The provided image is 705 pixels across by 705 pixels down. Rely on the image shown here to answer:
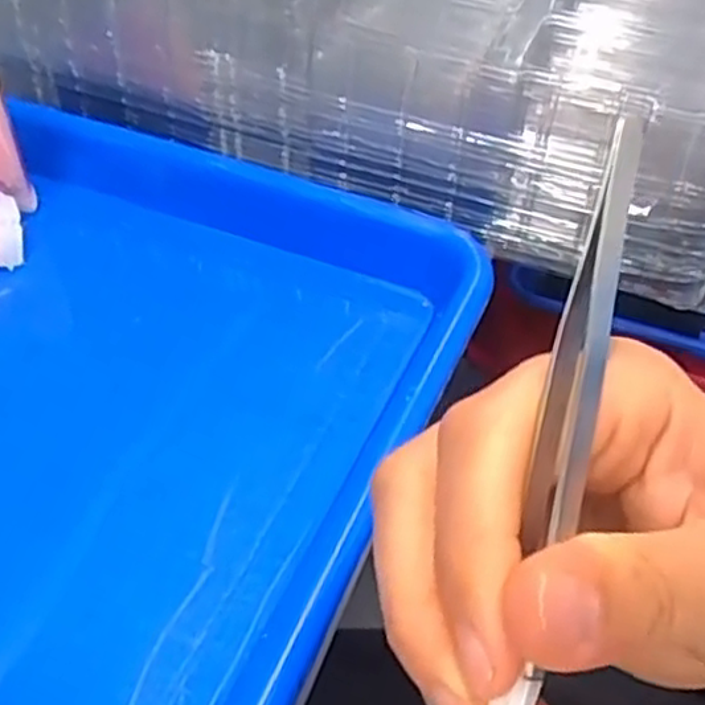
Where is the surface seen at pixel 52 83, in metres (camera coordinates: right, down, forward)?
(-0.145, -0.130, 0.411)

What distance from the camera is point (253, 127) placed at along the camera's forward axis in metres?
0.38

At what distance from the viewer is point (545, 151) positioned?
0.33m

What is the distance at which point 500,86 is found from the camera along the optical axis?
32.2cm

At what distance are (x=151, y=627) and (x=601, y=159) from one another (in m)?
0.23

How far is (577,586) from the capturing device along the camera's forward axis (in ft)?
0.46

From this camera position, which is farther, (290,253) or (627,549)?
(290,253)

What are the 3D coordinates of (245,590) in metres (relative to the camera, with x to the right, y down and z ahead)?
(-0.031, 0.069, 0.259)

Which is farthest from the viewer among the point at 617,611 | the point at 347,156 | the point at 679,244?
the point at 347,156

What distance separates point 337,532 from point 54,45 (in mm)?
269

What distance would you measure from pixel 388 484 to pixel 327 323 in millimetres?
171

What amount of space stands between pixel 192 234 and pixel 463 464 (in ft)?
0.80

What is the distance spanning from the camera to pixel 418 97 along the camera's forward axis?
33.4cm

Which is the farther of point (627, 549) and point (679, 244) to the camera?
point (679, 244)

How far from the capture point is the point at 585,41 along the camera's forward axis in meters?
0.36

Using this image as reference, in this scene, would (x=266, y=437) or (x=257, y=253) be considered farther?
(x=257, y=253)

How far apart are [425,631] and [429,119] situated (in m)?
0.23

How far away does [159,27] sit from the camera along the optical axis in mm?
365

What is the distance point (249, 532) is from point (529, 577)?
0.486 feet

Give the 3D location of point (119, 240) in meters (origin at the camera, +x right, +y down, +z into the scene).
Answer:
(-0.099, -0.048, 0.368)

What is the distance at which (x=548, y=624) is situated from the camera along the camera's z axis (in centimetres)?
13.4

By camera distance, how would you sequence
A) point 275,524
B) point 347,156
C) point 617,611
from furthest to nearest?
point 347,156, point 275,524, point 617,611

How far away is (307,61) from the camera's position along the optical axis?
1.161 ft
